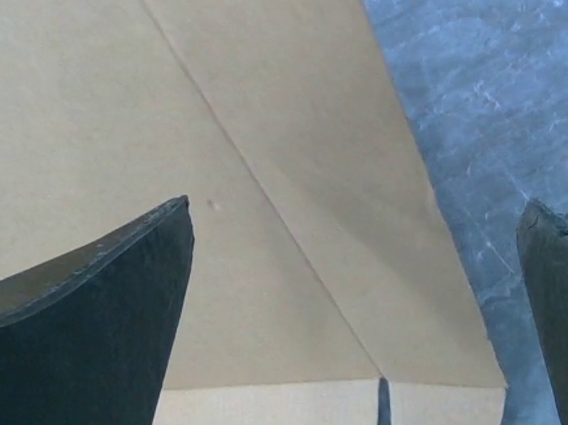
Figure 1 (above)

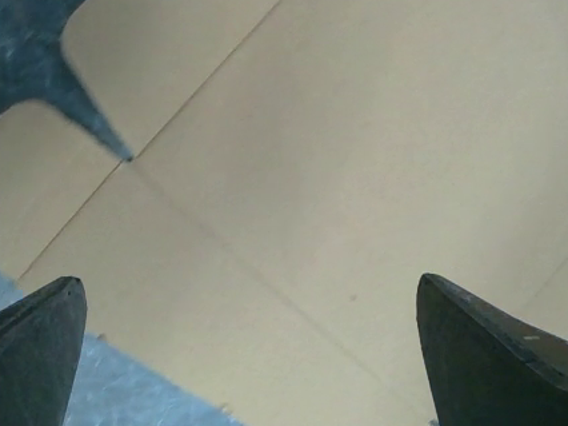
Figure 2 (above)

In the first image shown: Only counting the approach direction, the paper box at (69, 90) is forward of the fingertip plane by 1.9 in.
